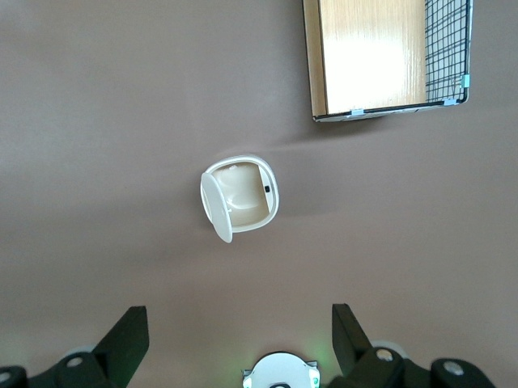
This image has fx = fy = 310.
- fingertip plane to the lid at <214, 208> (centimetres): 39.7
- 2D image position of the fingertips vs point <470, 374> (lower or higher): higher
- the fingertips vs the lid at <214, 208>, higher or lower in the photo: lower
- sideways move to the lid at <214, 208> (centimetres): left 7.8
